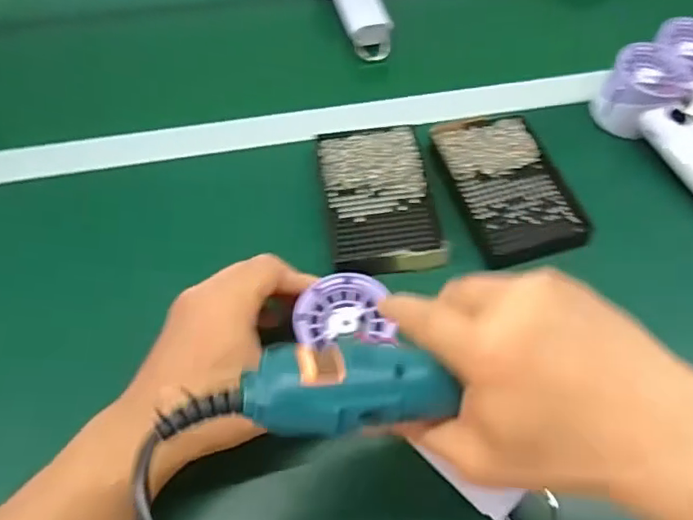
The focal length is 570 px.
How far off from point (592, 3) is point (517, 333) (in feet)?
4.763

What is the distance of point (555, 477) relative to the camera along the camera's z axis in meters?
0.229

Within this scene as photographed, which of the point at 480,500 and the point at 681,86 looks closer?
the point at 480,500

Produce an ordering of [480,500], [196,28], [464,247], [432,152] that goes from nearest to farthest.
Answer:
1. [480,500]
2. [464,247]
3. [432,152]
4. [196,28]

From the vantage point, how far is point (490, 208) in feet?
1.526

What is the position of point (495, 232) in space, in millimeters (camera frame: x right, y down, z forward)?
(120, -22, 451)

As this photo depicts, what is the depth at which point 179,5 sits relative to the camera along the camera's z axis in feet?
3.556

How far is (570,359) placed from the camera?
220 mm

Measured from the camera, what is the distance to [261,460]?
393 mm

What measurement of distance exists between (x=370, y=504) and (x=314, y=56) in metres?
0.995

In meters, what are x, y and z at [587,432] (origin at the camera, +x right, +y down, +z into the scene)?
(0.094, 0.067, 0.219)

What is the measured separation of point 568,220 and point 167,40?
0.925m

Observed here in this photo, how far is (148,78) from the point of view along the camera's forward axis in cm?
112.3

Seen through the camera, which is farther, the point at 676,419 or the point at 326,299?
the point at 326,299

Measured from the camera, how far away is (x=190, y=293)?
13.45 inches

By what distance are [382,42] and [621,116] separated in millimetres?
252

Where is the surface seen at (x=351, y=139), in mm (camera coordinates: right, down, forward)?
(5, -106, 499)

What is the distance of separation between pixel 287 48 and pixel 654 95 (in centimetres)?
85.8

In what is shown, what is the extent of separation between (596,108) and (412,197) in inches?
8.55

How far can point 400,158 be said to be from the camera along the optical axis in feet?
1.603

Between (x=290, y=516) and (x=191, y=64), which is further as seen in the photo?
(x=191, y=64)

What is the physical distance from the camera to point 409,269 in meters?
0.436

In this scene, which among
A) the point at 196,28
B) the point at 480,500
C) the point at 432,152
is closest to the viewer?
the point at 480,500
